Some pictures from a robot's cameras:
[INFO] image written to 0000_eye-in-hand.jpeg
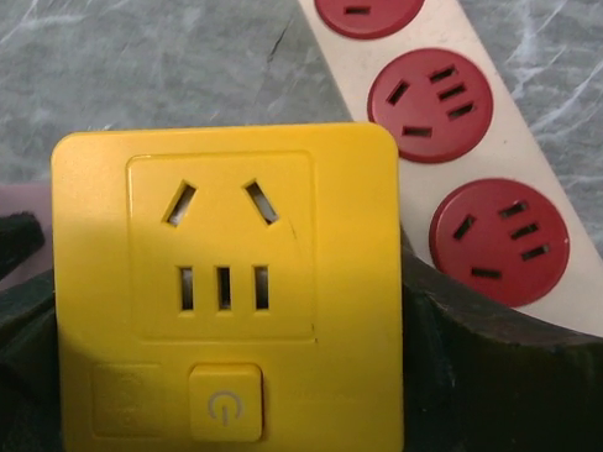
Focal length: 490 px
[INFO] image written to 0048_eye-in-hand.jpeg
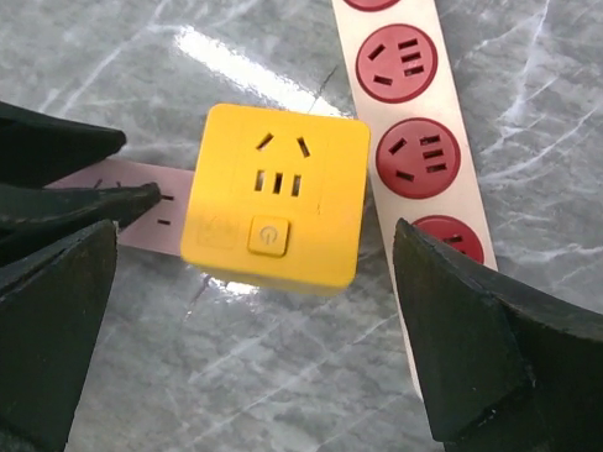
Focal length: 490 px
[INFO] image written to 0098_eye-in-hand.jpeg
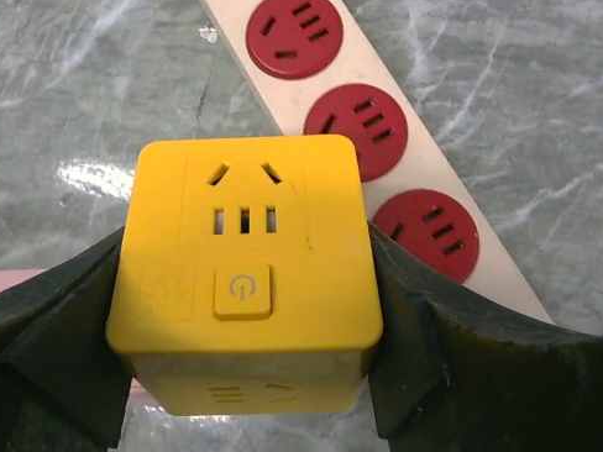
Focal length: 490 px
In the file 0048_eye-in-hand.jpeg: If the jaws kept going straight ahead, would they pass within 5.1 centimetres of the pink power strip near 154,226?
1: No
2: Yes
1
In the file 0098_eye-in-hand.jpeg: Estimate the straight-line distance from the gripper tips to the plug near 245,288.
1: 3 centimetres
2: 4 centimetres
2
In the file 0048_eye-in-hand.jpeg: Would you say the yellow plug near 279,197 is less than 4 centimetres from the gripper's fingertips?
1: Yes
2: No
1
